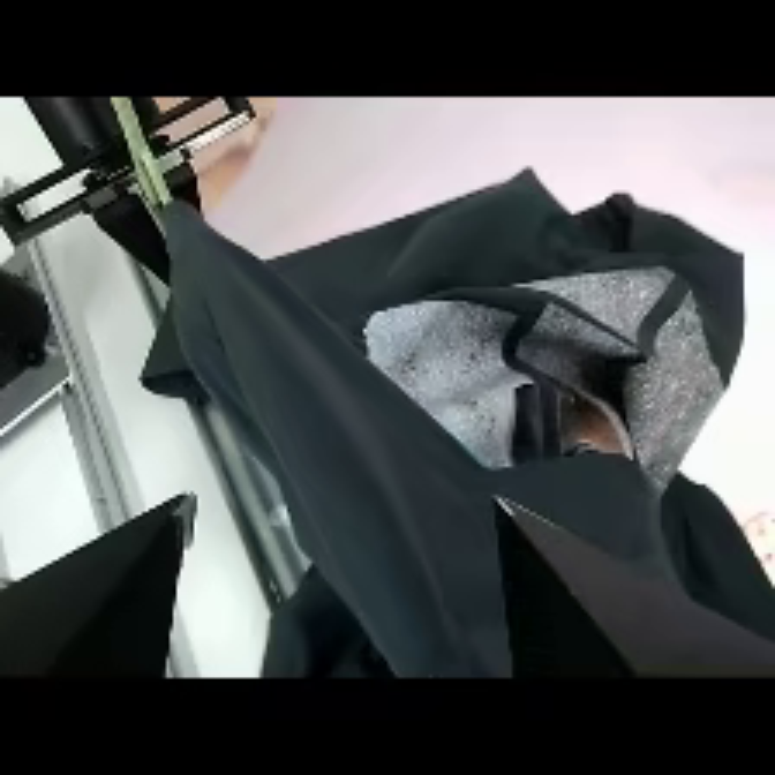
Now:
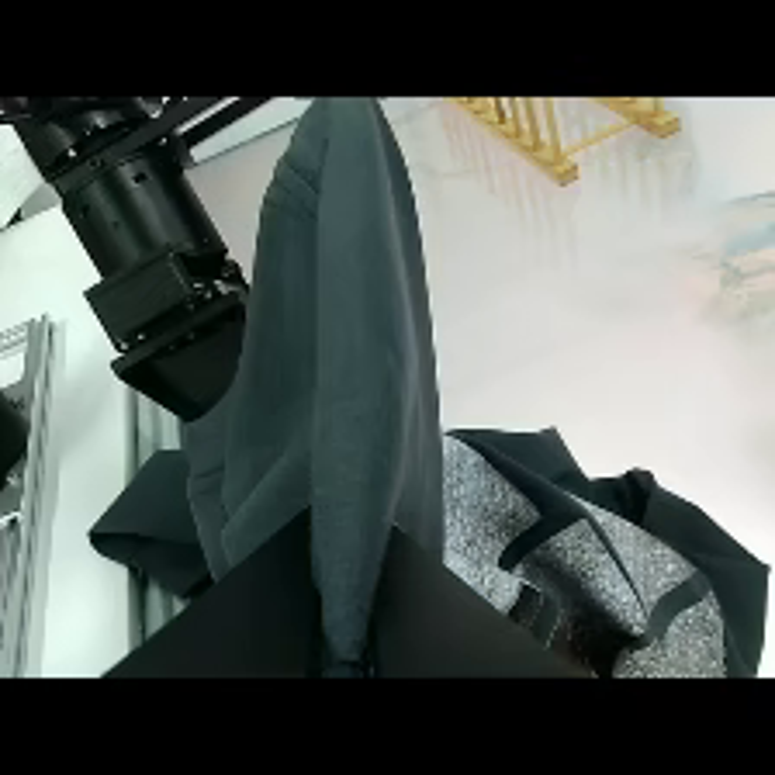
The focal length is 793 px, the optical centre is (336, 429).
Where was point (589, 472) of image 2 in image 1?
[571, 207]
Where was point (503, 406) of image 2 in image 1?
[483, 164]
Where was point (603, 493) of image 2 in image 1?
[588, 225]
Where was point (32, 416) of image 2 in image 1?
[42, 285]
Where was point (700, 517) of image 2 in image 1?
[681, 232]
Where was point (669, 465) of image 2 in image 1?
[647, 187]
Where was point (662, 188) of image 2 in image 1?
out of view
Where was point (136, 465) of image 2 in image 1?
[155, 304]
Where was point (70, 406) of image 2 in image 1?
[70, 262]
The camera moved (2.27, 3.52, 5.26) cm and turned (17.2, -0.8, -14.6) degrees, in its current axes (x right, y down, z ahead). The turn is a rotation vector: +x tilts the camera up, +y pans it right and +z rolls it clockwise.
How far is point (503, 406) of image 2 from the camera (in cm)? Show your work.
In image 1: (483, 164)
Lens distortion: small
With the camera's turn undone = (483, 164) rotated by (-17.2, 0.8, 14.6) degrees = (518, 453)
Shift in y = 453 − 406 = 47 px
Pixels from centre = 453 − 429 = 24 px
Depth = (focal length × move down − pixels from centre × move ahead) ÷ shift = (793 × 3.52 − 24 × 5.26) ÷ 47 = (2791.36 − 126.24) ÷ 47 = 2665.12 ÷ 47 = 56.7 cm
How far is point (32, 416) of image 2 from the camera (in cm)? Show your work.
In image 1: (42, 285)
Lens distortion: small
With the camera's turn undone = (42, 285) rotated by (-17.2, 0.8, 14.6) degrees = (75, 456)
Shift in x = 75 − 32 = 43 px
Pixels from centre = 75 − 336 = -261 px
Depth = (focal length × move right − pixels from centre × move ahead) ÷ shift = (793 × 2.27 − (-261) × 5.26) ÷ 43 = (1800.11 − (-1372.86)) ÷ 43 = 3172.97 ÷ 43 = 73.8 cm
